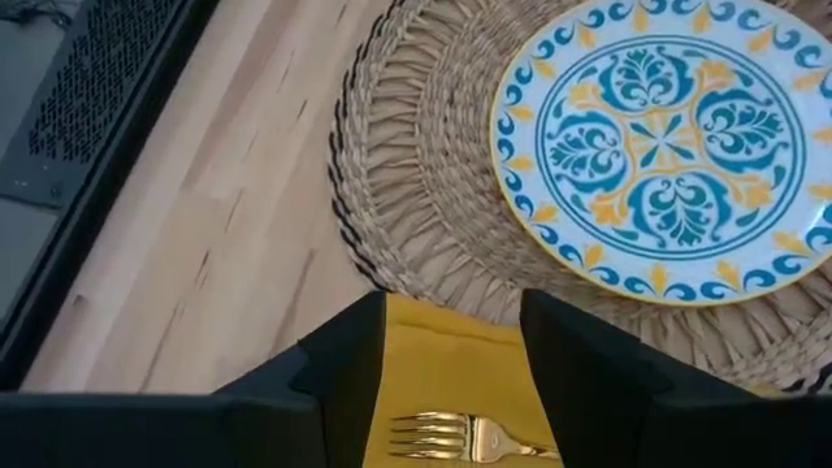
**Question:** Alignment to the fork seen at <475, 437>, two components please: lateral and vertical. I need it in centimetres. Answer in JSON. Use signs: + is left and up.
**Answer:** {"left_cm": -2.0, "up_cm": -12.8}

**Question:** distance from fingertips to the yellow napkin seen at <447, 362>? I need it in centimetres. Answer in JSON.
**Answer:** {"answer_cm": 13.9}

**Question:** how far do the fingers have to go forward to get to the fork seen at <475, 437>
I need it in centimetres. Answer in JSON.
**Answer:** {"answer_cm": 8.5}

